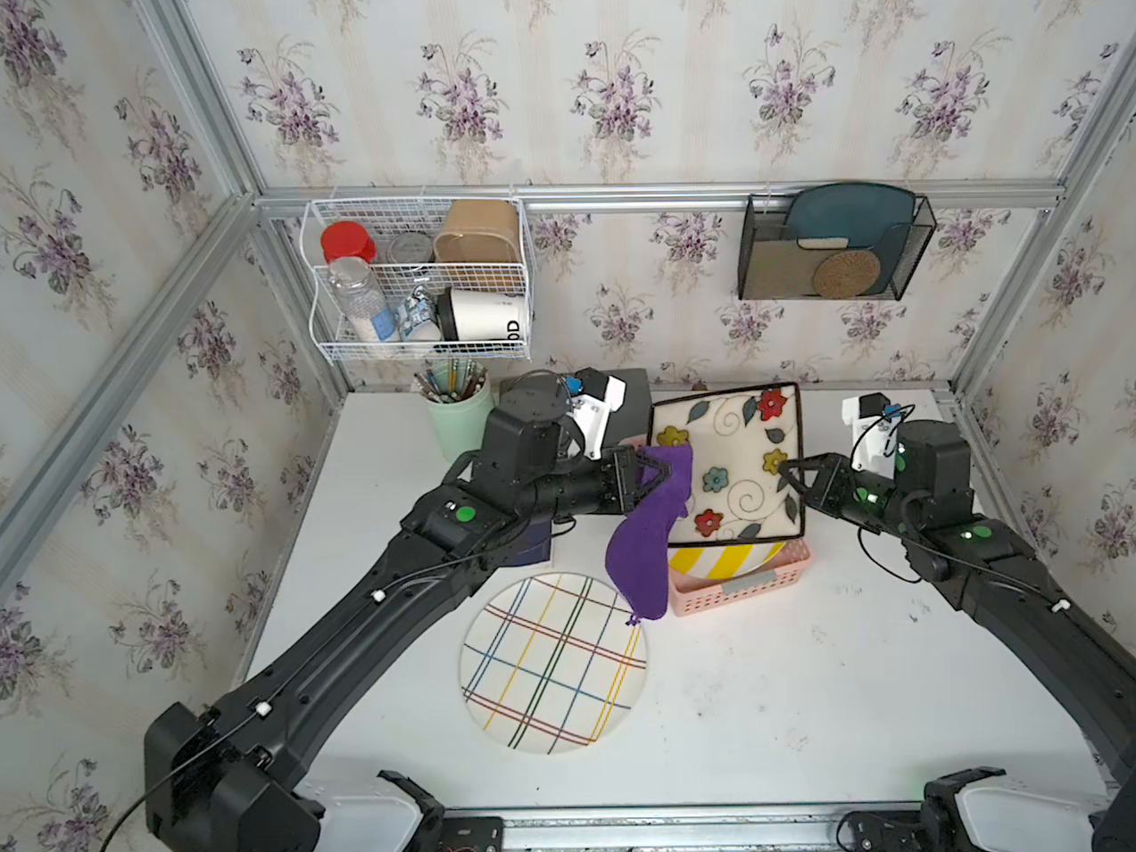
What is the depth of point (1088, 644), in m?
0.483
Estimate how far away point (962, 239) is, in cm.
105.3
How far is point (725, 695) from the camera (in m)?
0.871
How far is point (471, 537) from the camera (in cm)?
51.2
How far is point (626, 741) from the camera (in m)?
0.829
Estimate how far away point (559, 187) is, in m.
0.983
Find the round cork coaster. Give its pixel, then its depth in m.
(841, 274), 0.993 m
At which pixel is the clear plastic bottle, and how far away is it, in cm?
(350, 277), 86.8 cm
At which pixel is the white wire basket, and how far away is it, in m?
(394, 277), 0.950 m
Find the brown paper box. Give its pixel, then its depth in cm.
(476, 230), 89.0 cm
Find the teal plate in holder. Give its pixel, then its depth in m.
(873, 218), 0.961 m
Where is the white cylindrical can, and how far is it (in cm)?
(478, 315), 95.2 cm
